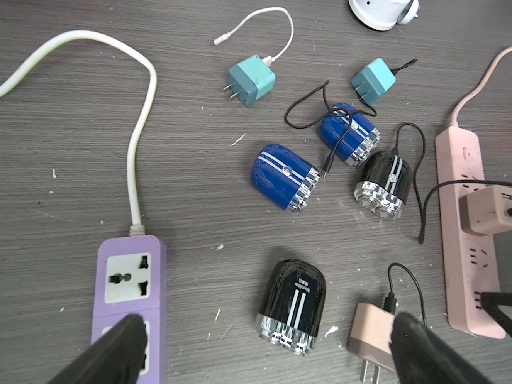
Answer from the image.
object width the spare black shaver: 5cm.
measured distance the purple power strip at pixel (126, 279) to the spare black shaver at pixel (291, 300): 14cm.
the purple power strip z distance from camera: 21cm.
